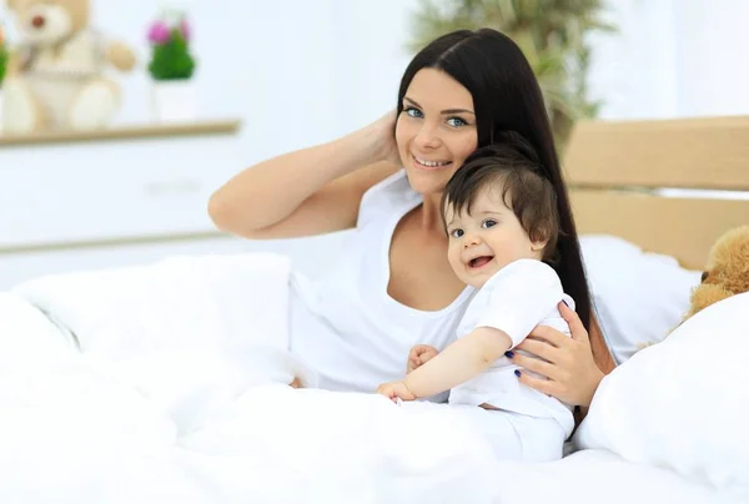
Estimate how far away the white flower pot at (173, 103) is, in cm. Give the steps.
Edges: (151, 101), (196, 101)
Physical size ≈ 11.0 cm
Size in the image = 196 − 151 = 45 px
Focal length ≈ 1920 px
Distance = focal length × physical size ÷ size in the image = 1920 × 11.0 ÷ 45 = 469.3 cm
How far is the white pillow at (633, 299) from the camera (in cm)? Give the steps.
Edges: (617, 237), (618, 364)
Physical size ≈ 19.1 cm
Size in the image = √((618 − 617)² + (364 − 237)²) = 127 px
Distance = focal length × physical size ÷ size in the image = 1920 × 19.1 ÷ 127 = 288.8 cm
